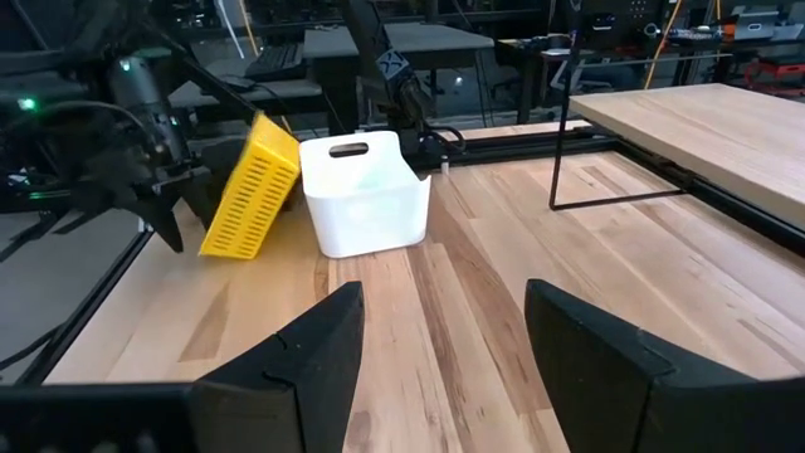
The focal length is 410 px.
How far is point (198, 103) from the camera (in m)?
0.954
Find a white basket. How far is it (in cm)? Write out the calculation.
Location: (367, 195)
Edges: (308, 201), (430, 184)
Size in pixels = √((430 − 308)² + (201 − 184)²) = 123 px
Real size ≈ 12.9 cm
Depth = focal length × real size ÷ size in pixels = 410 × 12.9 ÷ 123 = 43.0 cm
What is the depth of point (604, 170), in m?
0.646
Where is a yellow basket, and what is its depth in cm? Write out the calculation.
Location: (264, 176)
Edges: (227, 182), (280, 205)
Size in pixels = √((280 − 227)² + (205 − 182)²) = 58 px
Real size ≈ 5.8 cm
Depth = focal length × real size ÷ size in pixels = 410 × 5.8 ÷ 58 = 41.0 cm
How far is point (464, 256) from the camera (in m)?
0.461
